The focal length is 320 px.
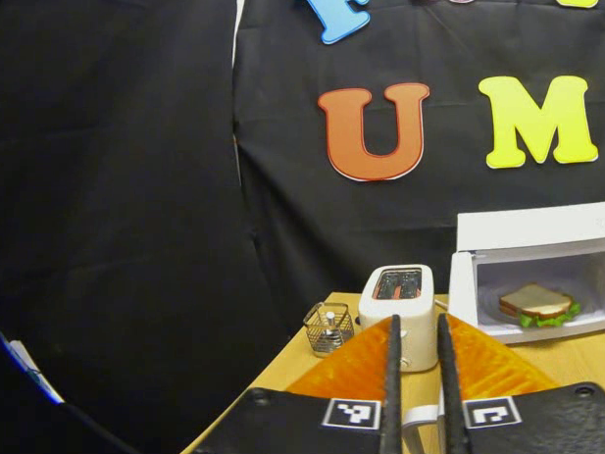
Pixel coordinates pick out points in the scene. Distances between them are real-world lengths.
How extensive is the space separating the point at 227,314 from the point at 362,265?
1.345 feet

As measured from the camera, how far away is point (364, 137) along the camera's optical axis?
768mm

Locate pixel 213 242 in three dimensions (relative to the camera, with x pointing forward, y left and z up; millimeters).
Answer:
(804, 238, -51)

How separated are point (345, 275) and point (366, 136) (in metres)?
0.434

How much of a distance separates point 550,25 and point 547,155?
1.518ft

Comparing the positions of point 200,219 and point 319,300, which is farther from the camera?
point 319,300

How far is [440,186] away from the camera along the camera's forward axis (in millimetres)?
731

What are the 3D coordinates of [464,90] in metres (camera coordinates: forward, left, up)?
(0.655, -0.397, 0.402)

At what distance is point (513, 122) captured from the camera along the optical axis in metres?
0.625

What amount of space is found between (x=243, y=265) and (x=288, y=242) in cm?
15.1

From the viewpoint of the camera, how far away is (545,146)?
0.606 metres

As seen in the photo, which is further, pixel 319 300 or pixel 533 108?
pixel 319 300

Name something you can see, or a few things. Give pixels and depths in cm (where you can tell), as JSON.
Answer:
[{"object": "white door handle", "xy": [416, 435]}, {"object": "sandwich", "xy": [537, 304], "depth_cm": 41.8}, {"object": "small wire basket", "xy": [327, 325]}, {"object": "white microwave", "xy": [565, 261]}, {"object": "white toaster", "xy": [396, 301], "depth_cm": 44.6}]

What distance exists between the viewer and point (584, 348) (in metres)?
0.337

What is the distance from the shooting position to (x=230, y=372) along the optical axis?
0.824m

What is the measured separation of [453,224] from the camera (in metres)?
0.737

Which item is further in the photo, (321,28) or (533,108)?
(321,28)

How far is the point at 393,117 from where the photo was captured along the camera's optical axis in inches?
28.80
